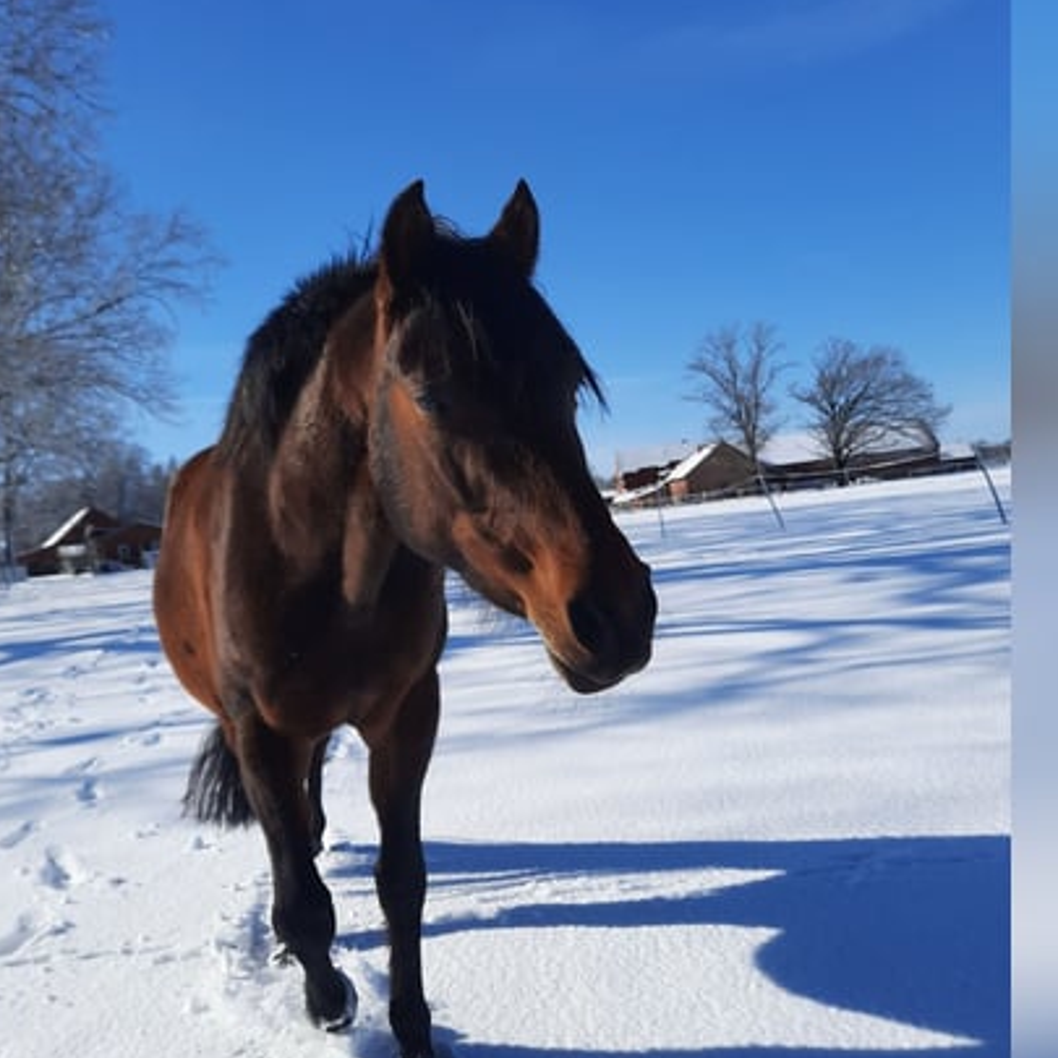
**What's the camera's distance to the brown horse?
A: 2.15 m B: 0.98 m**
A

